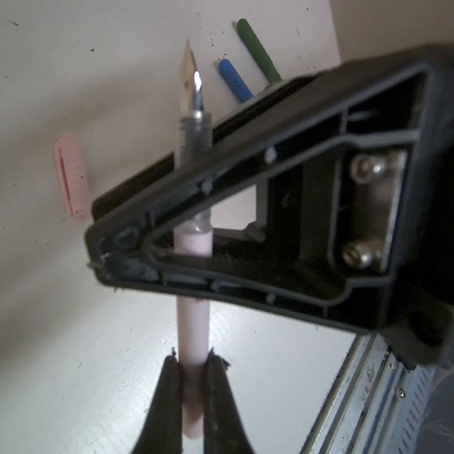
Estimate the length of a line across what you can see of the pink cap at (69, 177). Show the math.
Physical span ≈ 2.0 cm
Endpoints: (58, 180), (86, 174)
Span in the image = sqrt((86 - 58)^2 + (180 - 174)^2) = 29 px
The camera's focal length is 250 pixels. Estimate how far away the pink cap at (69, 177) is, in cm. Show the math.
Depth = focal length * physical span / span in the image = 250 * 2.0 / 29 = 17.2 cm
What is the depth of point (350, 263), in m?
0.067
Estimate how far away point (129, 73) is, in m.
0.225
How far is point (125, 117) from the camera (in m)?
0.215
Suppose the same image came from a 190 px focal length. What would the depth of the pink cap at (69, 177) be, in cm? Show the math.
Depth = focal length * physical span / span in the image = 190 * 2.0 / 29 = 13.1 cm
